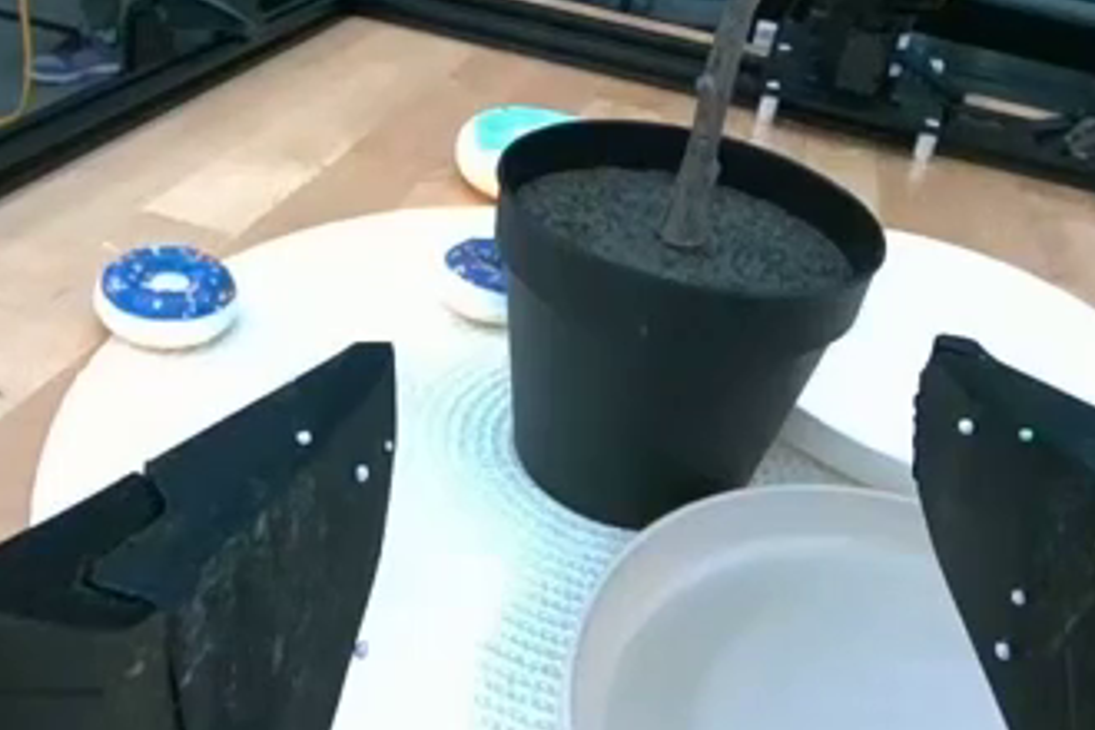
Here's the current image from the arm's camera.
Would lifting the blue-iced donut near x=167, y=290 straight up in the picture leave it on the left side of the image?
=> yes
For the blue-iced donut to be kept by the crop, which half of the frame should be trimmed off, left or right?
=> right
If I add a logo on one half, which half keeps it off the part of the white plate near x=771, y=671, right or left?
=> left
